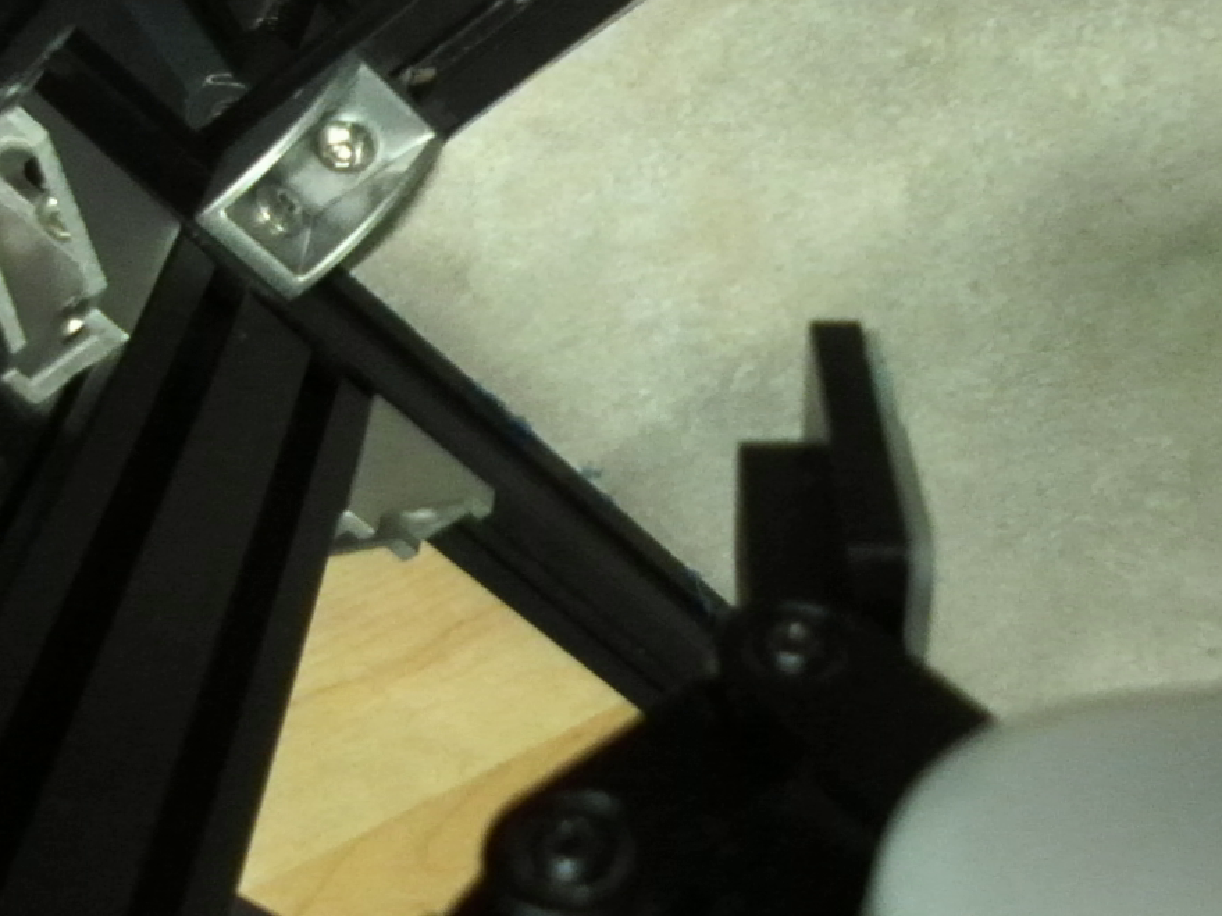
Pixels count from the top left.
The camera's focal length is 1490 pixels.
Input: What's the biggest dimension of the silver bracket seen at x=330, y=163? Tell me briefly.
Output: Roughly 3.4 cm at its longest.
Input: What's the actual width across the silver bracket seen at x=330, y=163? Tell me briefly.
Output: It measures about 2.3 cm.
